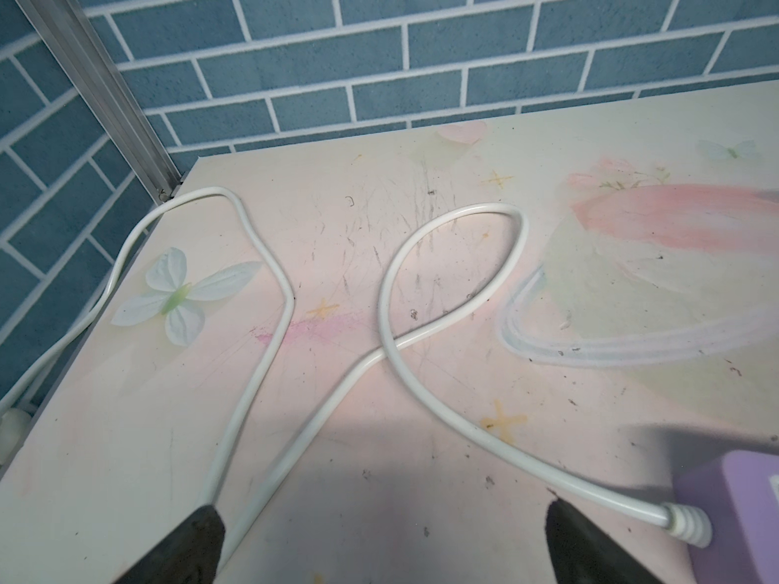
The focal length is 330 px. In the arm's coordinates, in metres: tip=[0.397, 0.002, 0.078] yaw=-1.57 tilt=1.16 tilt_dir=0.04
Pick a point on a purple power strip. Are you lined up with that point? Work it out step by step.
Purple power strip: at (751, 562)
Going straight down, the gripper lands at: (397, 544)
Offset right in the picture: about 0.120 m
Offset up in the picture: about -0.011 m
Picture right, in the arm's axes = (cos(yaw), sin(yaw)) = (cos(-1.57), sin(-1.57)) = (0.001, -1.000)
Picture up, in the arm's axes = (-sin(yaw), cos(yaw)) = (1.000, 0.001)
Move = offset right * picture right + offset up * picture up = 0.120 * (0.001, -1.000) + (-0.011) * (1.000, 0.001) = (-0.011, -0.120) m
New position = tip + move = (0.397, 0.002) + (-0.011, -0.120) = (0.386, -0.118) m
Distance to move = sqrt((-0.011)^2 + (-0.120)^2) = 0.121 m
Lined up (within 0.02 m)? 0.121 >= 0.02, so no
